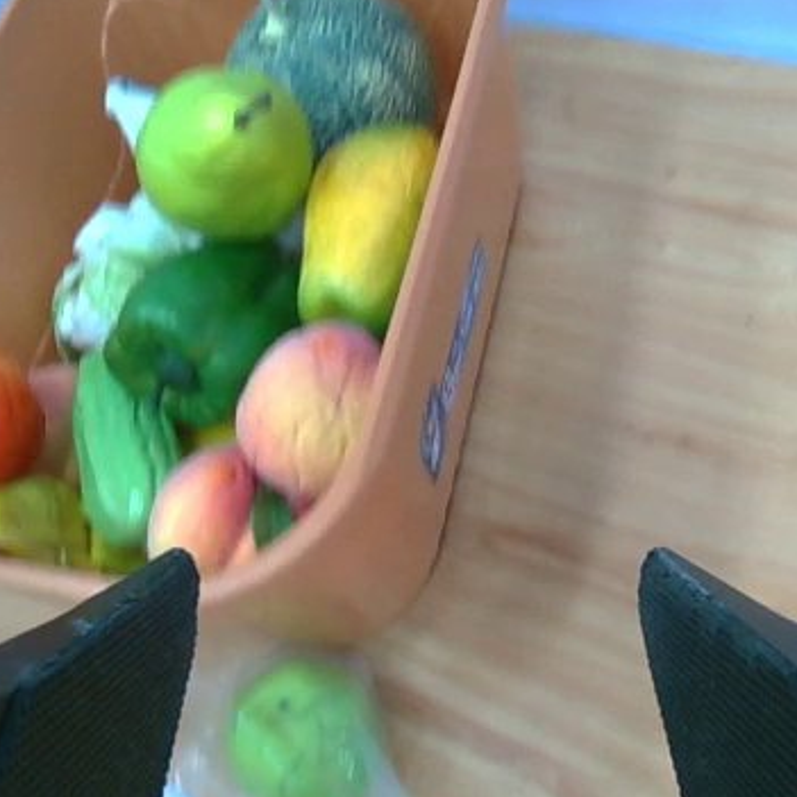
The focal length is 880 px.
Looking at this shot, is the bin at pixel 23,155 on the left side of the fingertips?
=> yes
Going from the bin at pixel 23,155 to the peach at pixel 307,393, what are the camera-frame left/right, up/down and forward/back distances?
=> right by 17.5 centimeters, down by 14.0 centimeters, back by 14.5 centimeters
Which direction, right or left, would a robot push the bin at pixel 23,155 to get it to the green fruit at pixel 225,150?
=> right
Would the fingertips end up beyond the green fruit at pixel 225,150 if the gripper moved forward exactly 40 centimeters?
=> yes
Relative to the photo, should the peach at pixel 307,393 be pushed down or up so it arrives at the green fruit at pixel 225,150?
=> up
